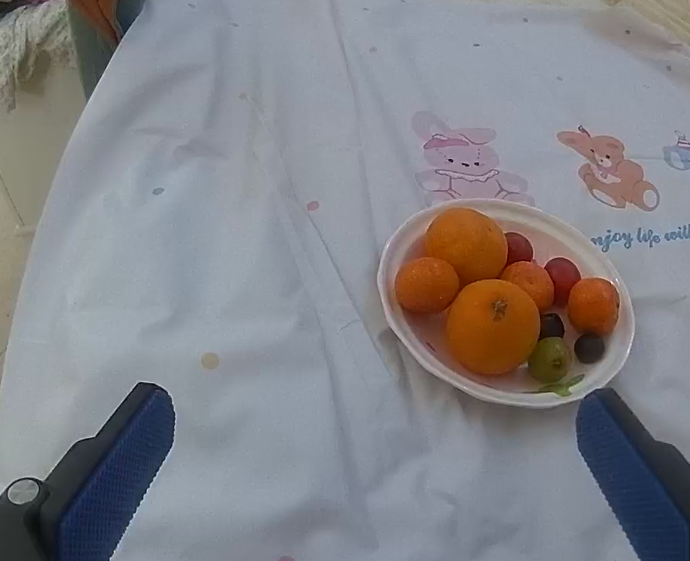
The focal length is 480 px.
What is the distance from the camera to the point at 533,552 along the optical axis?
223 mm

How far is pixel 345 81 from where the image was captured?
51.2cm

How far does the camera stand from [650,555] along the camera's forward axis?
0.208 feet

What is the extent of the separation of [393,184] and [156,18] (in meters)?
0.32

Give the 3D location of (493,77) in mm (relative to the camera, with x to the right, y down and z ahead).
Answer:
(194, -266, 565)

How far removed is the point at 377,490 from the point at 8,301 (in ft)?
3.51

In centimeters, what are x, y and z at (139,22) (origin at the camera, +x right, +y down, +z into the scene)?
(-22.2, -26.7, 41.7)

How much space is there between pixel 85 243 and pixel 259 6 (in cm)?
46.4

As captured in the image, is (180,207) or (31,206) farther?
(31,206)

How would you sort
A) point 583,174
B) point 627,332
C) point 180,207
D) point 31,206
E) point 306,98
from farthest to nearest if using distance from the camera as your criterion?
point 31,206
point 306,98
point 583,174
point 180,207
point 627,332

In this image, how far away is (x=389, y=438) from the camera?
0.27 m

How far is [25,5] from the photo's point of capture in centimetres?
54.2

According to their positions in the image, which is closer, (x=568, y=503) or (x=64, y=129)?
(x=568, y=503)

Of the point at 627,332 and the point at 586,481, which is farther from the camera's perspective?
the point at 627,332

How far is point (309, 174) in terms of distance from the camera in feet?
1.36

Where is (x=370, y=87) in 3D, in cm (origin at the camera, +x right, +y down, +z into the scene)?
(2.8, -22.0, 51.3)

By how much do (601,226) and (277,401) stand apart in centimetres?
33.2

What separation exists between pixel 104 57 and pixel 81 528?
498 millimetres

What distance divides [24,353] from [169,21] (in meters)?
0.37

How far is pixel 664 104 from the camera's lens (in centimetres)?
57.0

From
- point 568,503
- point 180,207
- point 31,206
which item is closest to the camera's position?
point 568,503

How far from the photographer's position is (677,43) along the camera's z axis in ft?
2.18

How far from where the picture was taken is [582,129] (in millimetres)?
501
